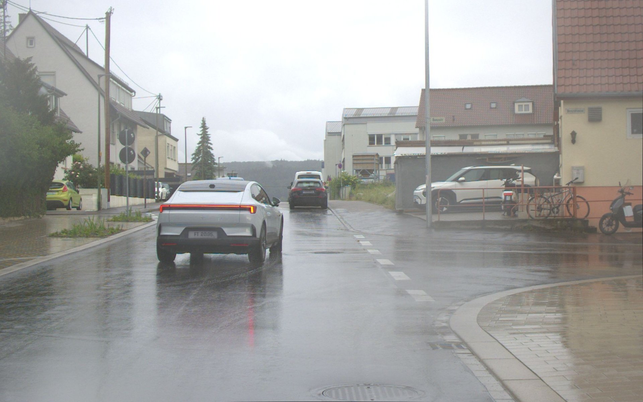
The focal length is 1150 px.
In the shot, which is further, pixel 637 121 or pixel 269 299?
pixel 637 121

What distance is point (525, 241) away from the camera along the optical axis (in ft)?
103

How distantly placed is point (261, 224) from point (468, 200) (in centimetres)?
1907

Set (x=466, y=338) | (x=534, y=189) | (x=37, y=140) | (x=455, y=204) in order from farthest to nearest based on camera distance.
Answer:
(x=455, y=204) > (x=37, y=140) > (x=534, y=189) > (x=466, y=338)

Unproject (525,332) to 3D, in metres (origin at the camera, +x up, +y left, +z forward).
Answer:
(-1.33, -2.05, 11.36)

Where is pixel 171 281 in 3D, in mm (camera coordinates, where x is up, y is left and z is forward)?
(-1498, 2639, 20487)

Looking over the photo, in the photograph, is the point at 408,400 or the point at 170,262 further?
the point at 170,262

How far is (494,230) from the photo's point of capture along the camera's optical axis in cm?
3169

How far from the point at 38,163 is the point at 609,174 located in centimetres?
1706

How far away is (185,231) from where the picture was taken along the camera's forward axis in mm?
20408

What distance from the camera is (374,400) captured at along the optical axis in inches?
323

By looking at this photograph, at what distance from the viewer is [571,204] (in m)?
31.4

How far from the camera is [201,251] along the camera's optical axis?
20.3 meters

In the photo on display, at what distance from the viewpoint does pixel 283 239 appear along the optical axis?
22758mm

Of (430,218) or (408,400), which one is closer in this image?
(408,400)

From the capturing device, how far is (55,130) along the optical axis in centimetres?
3868

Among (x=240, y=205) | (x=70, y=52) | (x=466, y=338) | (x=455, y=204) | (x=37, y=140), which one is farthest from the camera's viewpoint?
(x=70, y=52)

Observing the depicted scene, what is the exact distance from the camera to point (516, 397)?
8.10 meters

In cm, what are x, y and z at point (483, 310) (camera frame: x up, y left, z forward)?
(-137, -200, 1396)

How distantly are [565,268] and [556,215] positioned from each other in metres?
1.47

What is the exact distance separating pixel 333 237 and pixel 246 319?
33.4m

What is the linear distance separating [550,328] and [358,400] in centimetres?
393

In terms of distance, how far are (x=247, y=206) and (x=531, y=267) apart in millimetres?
15116
